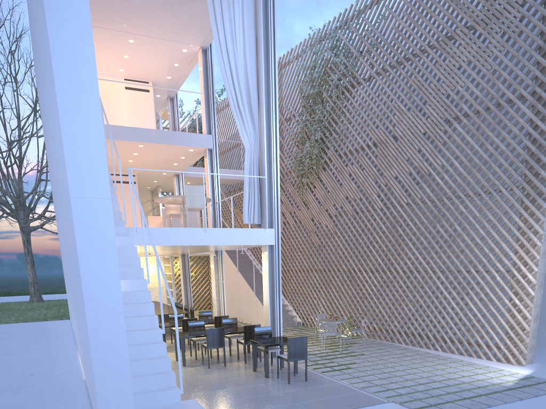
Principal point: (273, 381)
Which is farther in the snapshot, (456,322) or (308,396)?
(456,322)

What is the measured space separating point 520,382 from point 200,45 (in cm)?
555

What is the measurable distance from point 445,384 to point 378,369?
0.75m

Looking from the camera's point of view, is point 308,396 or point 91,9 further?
point 91,9

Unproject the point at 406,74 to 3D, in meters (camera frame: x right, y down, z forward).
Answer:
(1.50, -3.45, 4.93)

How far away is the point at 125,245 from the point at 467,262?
3.47 metres

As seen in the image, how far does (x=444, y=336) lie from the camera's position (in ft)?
16.5

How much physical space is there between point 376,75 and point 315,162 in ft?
4.55

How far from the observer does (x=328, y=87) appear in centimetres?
605

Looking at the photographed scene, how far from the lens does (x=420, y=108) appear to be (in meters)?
4.91

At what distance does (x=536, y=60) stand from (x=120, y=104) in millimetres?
5447

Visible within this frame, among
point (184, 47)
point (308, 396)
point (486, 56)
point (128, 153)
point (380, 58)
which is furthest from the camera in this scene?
point (128, 153)

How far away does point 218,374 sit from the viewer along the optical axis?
429 cm

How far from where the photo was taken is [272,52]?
421cm

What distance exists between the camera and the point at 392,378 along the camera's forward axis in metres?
3.98

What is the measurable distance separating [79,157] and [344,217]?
461cm

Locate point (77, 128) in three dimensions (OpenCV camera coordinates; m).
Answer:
(-0.93, -1.21, 2.09)

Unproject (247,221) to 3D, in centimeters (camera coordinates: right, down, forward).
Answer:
(-27, -166, 456)

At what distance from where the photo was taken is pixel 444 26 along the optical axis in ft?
14.6

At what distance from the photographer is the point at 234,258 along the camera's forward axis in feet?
27.0

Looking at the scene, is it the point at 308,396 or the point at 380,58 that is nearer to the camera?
the point at 308,396

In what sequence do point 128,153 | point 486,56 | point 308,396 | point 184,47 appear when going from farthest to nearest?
point 128,153
point 184,47
point 486,56
point 308,396

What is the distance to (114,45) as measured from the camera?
552 cm
